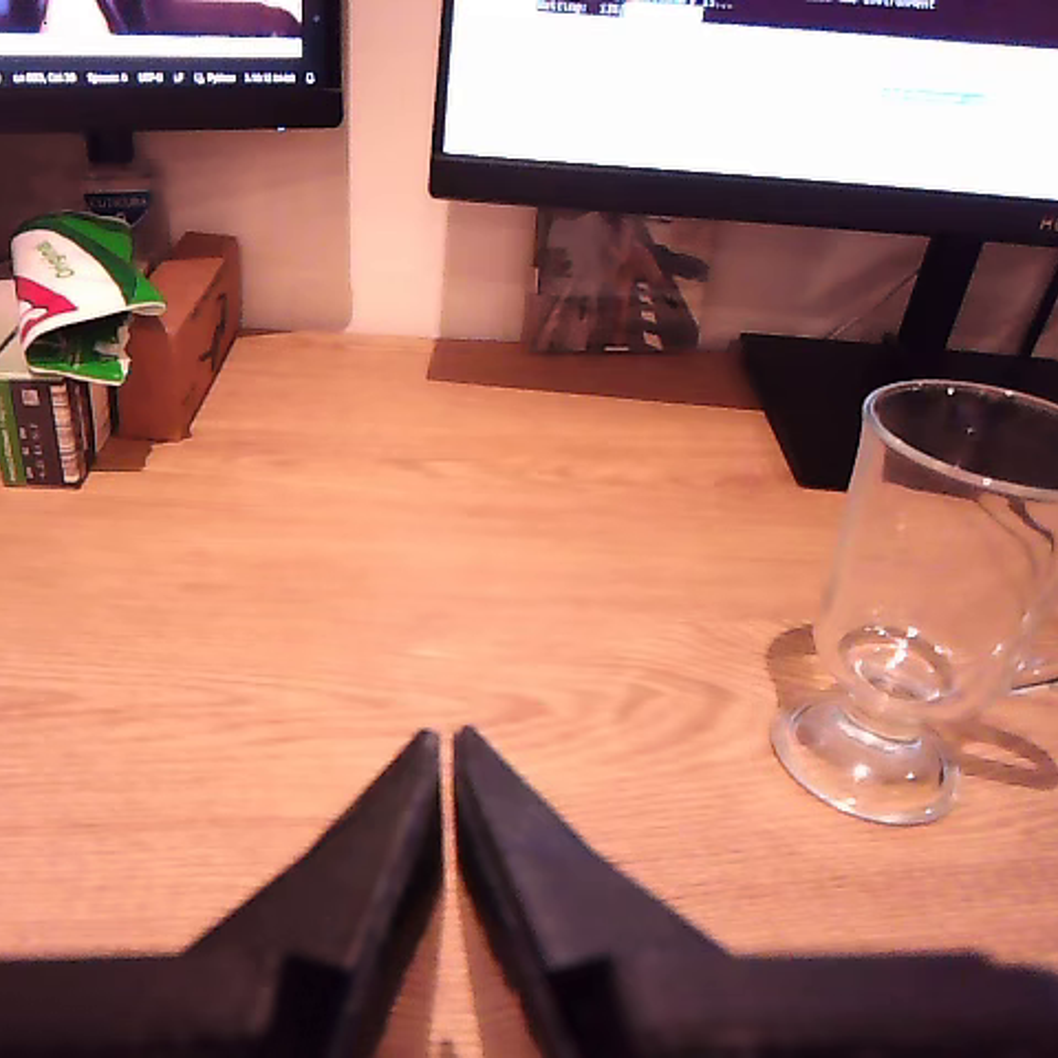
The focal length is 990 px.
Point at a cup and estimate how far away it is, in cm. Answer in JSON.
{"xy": [973, 523], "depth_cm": 23.8}
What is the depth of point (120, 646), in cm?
33.5
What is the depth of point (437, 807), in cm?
11.0
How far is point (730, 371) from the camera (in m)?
0.578
